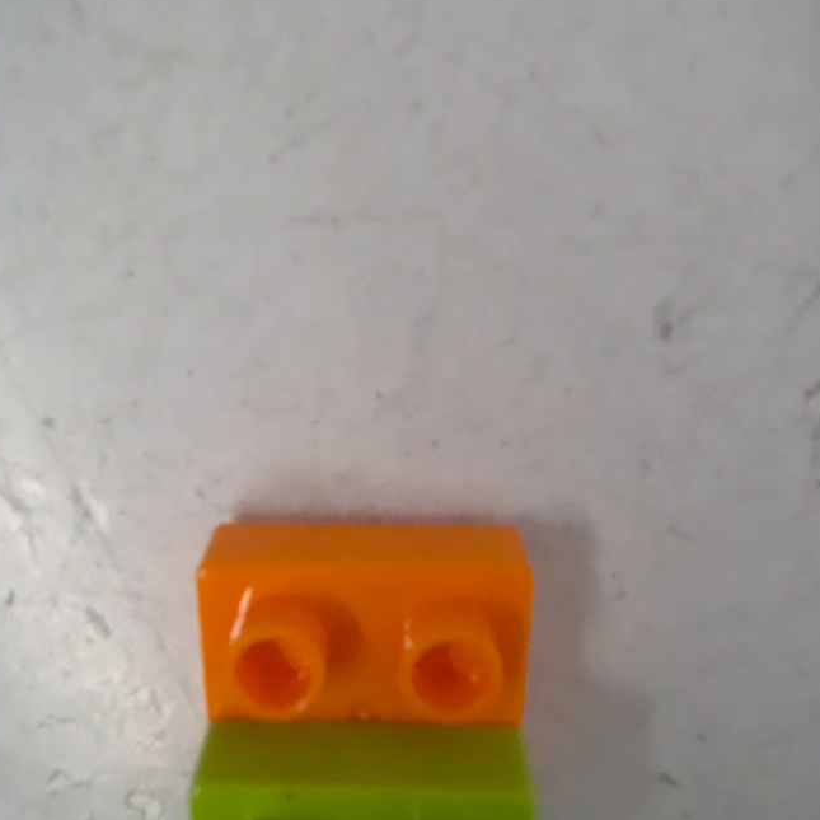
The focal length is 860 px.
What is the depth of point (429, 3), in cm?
7.6
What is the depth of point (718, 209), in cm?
8.0
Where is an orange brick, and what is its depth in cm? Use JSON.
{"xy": [361, 623], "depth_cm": 7.9}
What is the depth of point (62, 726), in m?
0.098
